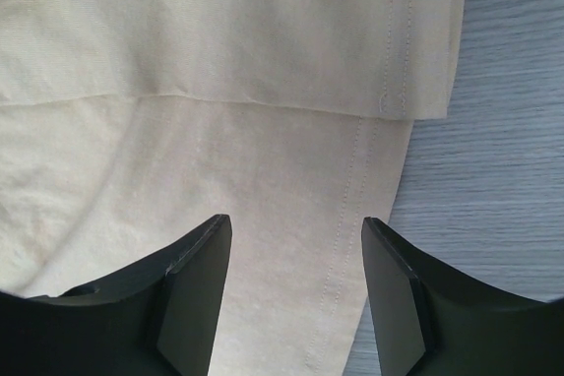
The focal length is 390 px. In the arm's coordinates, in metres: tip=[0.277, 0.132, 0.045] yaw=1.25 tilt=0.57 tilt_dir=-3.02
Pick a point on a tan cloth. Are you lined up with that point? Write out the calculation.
Tan cloth: pixel (134, 55)
Where the gripper would land: (312, 193)
Gap right in the picture ≈ -0.083 m
Gap up in the picture ≈ 0.059 m
Picture right, in the arm's axes = (cos(yaw), sin(yaw)) = (cos(1.25), sin(1.25)) = (0.315, 0.949)
Picture up, in the arm's axes = (-sin(yaw), cos(yaw)) = (-0.949, 0.315)
Move = gap right × picture right + gap up × picture up = -0.083 × (0.315, 0.949) + 0.059 × (-0.949, 0.315) = (-0.082, -0.060) m
Target = tip + move = (0.277, 0.132) + (-0.082, -0.060) = (0.195, 0.072) m
Length of the move = √((-0.082)² + (-0.060)²) = 0.102 m
Lined up (within 0.02 m)? 0.102 ≥ 0.02, so no
